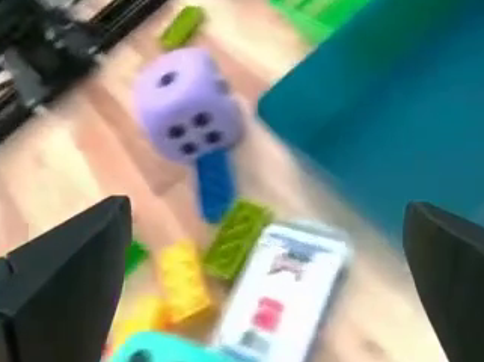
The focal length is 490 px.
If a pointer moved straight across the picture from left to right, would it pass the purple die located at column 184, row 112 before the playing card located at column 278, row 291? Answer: yes
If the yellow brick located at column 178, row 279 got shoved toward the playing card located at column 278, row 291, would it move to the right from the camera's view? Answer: yes
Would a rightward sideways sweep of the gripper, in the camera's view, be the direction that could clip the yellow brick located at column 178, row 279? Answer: no
